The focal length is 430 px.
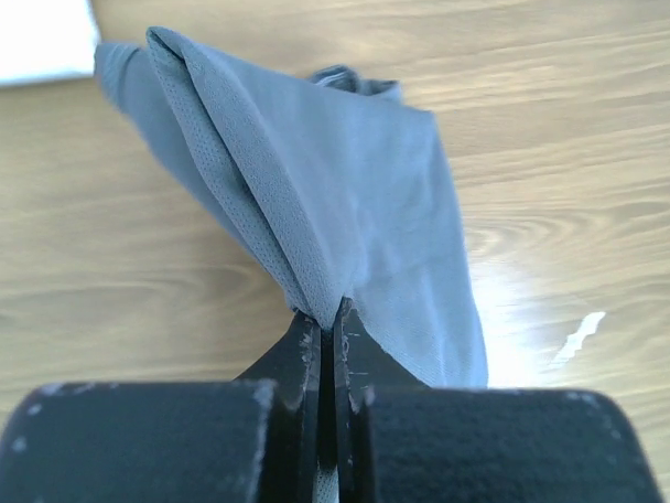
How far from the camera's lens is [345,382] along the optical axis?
3.07 inches

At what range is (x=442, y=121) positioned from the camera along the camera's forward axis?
284 millimetres

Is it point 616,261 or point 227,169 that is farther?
point 616,261

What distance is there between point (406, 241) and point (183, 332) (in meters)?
0.151

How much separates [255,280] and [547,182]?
203 mm

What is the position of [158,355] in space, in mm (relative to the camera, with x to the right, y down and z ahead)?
(-112, 66, 270)

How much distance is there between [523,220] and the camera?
0.283m

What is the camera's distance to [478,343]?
0.273m

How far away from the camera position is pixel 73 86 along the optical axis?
274 millimetres

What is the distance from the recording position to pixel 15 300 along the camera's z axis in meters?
0.268

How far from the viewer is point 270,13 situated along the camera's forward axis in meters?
0.281

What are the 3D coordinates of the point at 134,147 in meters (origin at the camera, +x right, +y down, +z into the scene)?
(-0.129, -0.067, 0.275)

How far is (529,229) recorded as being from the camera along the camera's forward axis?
11.14 inches

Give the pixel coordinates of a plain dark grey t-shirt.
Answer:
[342, 200]

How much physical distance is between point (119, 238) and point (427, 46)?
236mm

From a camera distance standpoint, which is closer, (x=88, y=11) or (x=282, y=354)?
(x=282, y=354)

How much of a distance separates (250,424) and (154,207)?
0.268m

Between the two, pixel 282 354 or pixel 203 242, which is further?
pixel 203 242
